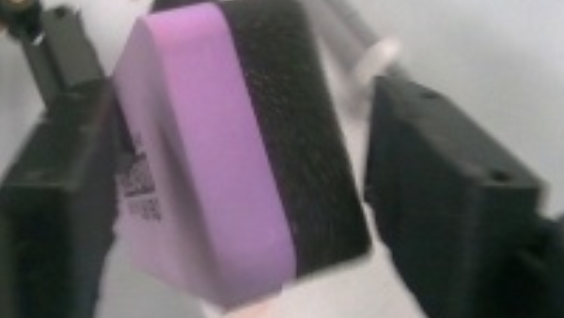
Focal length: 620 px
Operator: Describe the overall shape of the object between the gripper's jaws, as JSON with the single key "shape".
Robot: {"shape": "chunky block with flat faces and angled edges"}
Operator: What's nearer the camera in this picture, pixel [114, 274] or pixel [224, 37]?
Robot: pixel [224, 37]
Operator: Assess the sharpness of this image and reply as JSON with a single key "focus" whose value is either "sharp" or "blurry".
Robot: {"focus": "blurry"}
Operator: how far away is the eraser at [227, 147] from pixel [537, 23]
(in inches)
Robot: 6.1
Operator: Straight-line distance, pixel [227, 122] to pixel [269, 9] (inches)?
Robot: 0.8
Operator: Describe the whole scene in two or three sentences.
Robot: A block with a purple layer and a fuzzy black layer sits between two dark gripper jaws, with some dark printing visible on its pale purple side. Behind it is a pale, greyish surface, with a grey rod-like object near the top. Another dark, narrow object is partly visible at the upper left.
